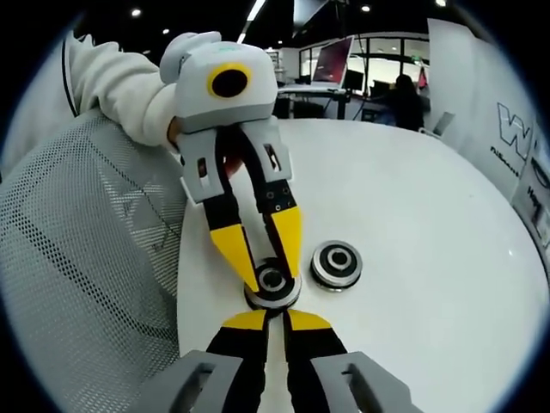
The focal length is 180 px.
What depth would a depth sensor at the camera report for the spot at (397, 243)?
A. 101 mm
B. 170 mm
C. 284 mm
B
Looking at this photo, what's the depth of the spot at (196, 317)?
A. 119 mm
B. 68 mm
A
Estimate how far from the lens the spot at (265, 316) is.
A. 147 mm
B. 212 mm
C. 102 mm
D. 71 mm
C
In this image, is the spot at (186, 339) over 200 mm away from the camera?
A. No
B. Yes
A
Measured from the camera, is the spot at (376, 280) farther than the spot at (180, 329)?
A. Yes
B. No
A
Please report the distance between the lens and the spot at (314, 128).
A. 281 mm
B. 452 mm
B
